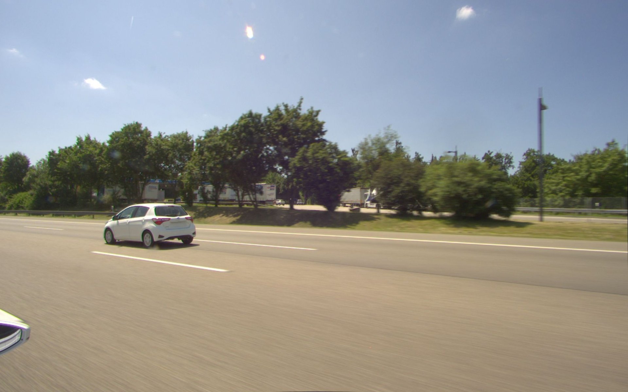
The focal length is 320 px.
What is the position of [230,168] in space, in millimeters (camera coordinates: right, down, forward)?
(-8089, -3135, 30797)

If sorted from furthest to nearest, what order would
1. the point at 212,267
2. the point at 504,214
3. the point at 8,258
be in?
the point at 504,214, the point at 8,258, the point at 212,267

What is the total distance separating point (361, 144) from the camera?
96.8 feet

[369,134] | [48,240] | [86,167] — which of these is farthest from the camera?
[86,167]

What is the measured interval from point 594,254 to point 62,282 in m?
13.1

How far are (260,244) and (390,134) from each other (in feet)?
64.7

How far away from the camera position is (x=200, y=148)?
1432 inches

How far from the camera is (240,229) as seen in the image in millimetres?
17613

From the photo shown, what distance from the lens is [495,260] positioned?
834cm

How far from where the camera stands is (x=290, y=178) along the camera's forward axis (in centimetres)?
2821

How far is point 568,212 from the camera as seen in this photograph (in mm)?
36278

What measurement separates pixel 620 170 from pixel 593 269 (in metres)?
35.9

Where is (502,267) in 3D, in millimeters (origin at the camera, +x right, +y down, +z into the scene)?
(4373, 1451, 7456)

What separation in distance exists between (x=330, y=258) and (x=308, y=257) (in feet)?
2.02

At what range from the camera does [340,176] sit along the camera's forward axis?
87.5 ft

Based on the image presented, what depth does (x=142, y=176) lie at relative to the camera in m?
44.9

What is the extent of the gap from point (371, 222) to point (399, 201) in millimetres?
2639

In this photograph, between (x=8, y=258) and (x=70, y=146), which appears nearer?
(x=8, y=258)

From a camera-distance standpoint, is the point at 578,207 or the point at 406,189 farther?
the point at 578,207

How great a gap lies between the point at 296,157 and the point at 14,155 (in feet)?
221

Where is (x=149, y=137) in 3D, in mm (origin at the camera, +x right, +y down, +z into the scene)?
(-23057, -8730, 44949)

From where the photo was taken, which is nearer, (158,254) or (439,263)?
(439,263)

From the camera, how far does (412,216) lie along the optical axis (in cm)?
2426
